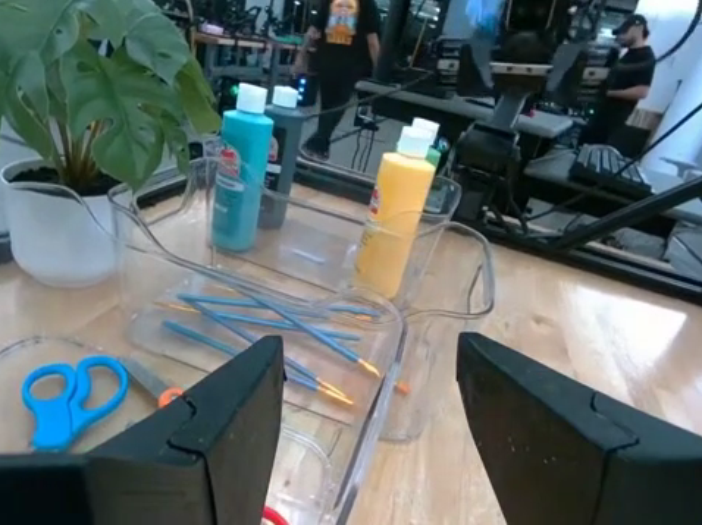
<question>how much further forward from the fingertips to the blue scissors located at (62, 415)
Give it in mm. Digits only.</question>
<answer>118</answer>
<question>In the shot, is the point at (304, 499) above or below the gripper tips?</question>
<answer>below</answer>
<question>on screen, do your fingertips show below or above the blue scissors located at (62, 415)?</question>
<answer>above</answer>
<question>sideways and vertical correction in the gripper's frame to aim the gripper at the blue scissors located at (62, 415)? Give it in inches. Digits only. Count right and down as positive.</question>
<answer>[-6.0, 4.3]</answer>
